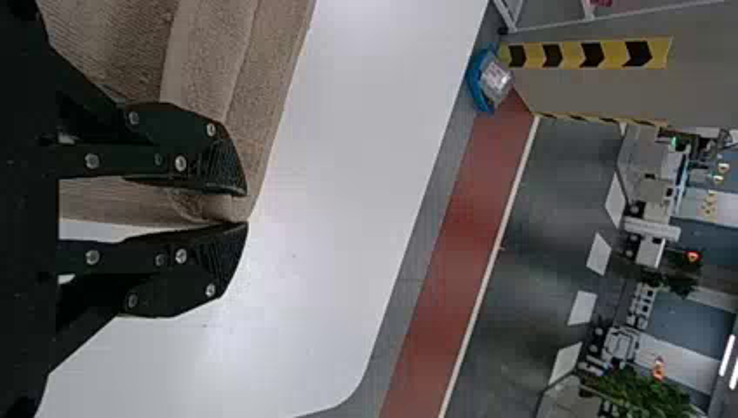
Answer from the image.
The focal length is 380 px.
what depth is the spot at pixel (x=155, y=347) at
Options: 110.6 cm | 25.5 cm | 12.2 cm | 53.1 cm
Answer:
25.5 cm
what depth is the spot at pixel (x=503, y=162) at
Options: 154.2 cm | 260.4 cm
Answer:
260.4 cm
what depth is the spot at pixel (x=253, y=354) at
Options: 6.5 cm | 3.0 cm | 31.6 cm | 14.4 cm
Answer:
31.6 cm
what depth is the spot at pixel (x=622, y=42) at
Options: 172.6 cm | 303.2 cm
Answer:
172.6 cm
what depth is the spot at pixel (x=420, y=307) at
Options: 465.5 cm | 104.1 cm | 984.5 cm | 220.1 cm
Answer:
220.1 cm
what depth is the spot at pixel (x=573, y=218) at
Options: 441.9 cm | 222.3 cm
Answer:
441.9 cm
